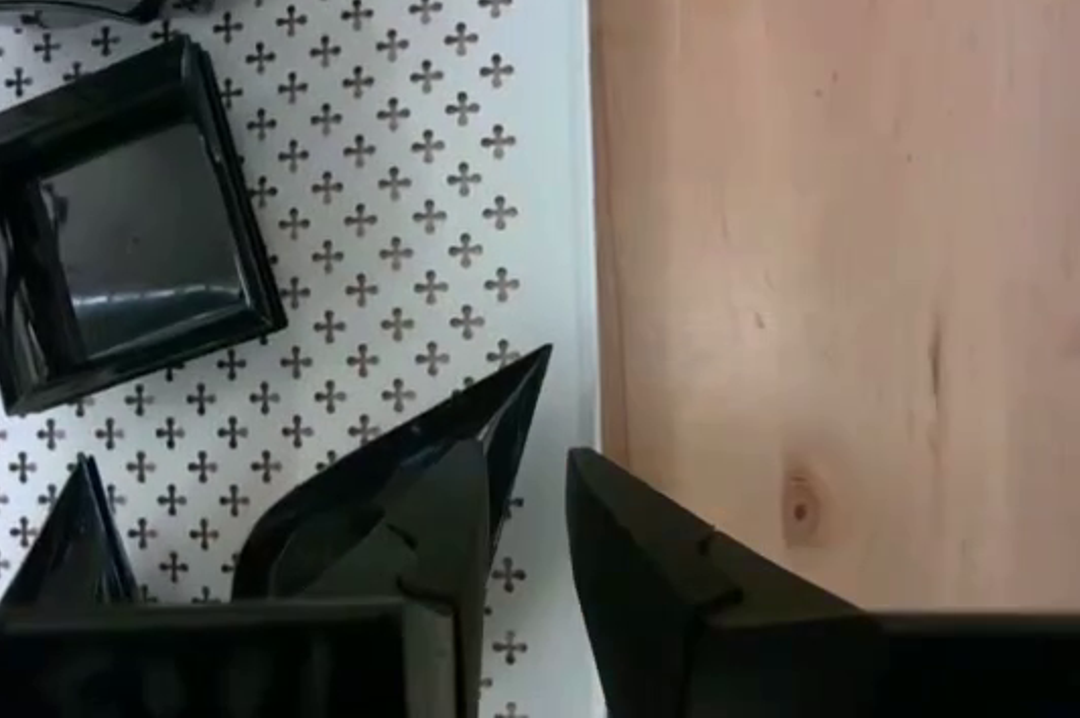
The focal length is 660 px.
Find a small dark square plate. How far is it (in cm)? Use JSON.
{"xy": [94, 183], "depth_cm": 14.8}
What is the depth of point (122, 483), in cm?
15.8
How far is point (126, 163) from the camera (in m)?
0.147
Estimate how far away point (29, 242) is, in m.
0.149
